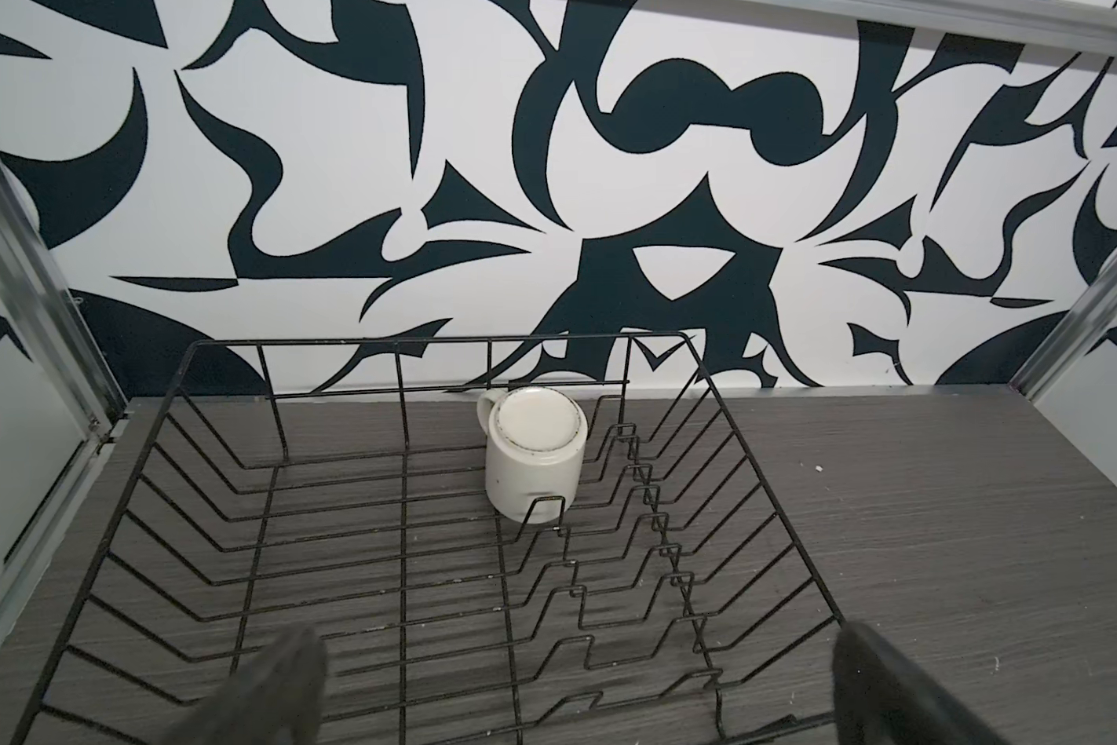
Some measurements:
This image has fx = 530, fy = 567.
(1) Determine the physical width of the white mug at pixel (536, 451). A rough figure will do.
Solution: 8 centimetres
